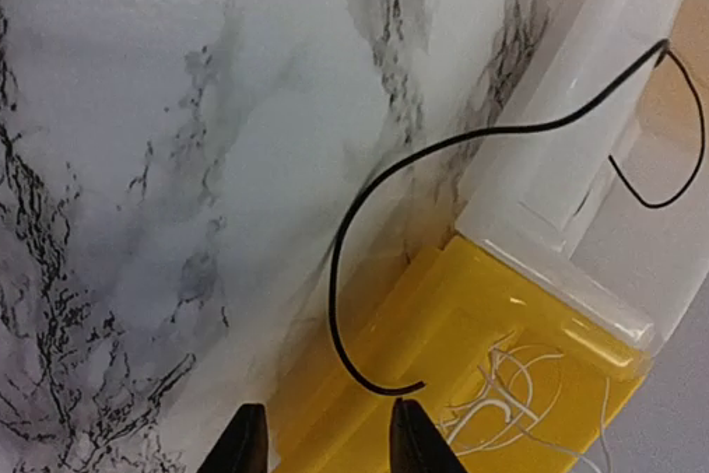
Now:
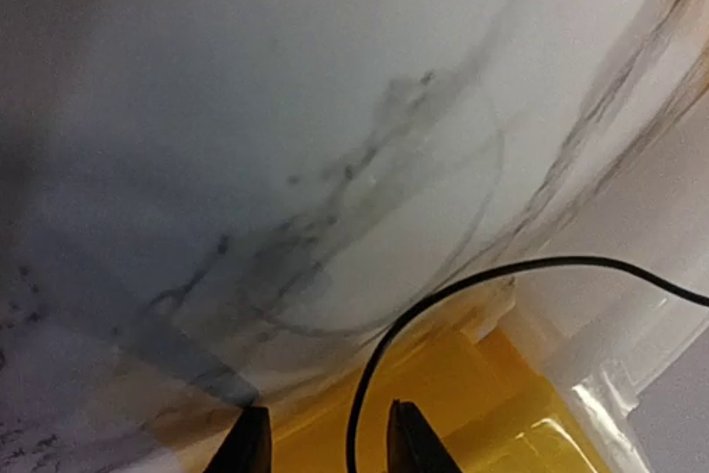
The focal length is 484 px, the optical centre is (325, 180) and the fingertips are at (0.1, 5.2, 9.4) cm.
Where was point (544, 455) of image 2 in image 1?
[495, 307]
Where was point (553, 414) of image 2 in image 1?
[477, 265]
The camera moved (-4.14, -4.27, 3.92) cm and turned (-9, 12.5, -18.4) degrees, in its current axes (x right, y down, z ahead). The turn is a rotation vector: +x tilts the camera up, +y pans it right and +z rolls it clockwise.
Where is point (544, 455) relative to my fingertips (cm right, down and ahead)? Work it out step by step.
In image 1: (495, 307)
Lens distortion: too large to triangulate
Depth by eye ≈ 8.9 cm
Right of the camera ≈ 4.9 cm
Down from the camera ≈ 6.2 cm
From the fingertips = (right, down, depth) − fingertips = (4.9, 6.2, 8.9) − (0.1, 5.2, 9.4) = (4.8, 1.0, -0.5) cm
Would the fingertips close on that exact spot? maybe
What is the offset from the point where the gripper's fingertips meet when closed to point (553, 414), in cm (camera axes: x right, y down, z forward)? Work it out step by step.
In image 1: (477, 265)
Lens distortion: too large to triangulate
Depth by eye ≈ 8.6 cm
Right of the camera ≈ 4.8 cm
Down from the camera ≈ 4.9 cm
From the fingertips = (right, down, depth) − fingertips = (4.8, 4.9, 8.6) − (0.1, 5.2, 9.4) = (4.7, -0.3, -0.8) cm
Would the fingertips close on that exact spot? maybe
